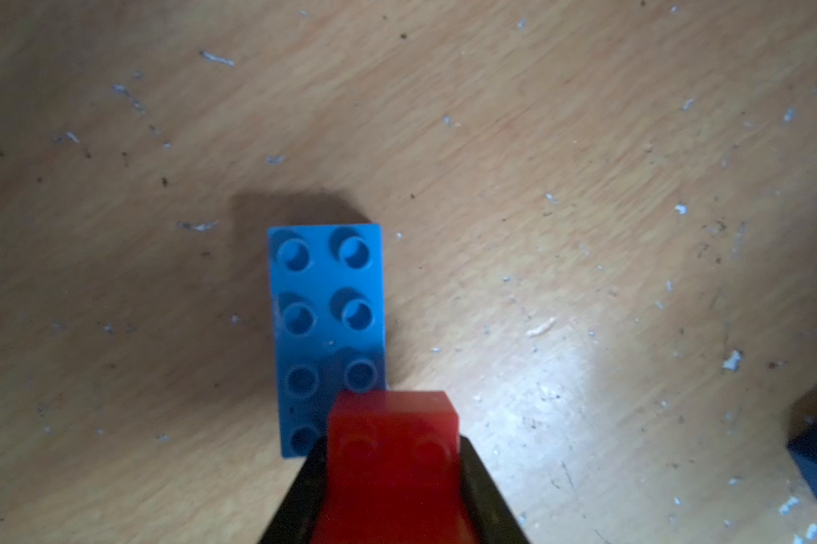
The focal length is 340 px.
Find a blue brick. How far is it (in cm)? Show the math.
Location: (325, 259)
Opposite edges: (274, 342), (385, 337)
Span in the image = √((385 - 274)² + (342 - 337)²) = 111 px
True span ≈ 3.0 cm
Depth = focal length · true span / span in the image = 340 · 3.0 / 111 = 9.2 cm
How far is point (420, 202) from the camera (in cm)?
11.4
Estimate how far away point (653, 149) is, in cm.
11.6
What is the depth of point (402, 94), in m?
0.110
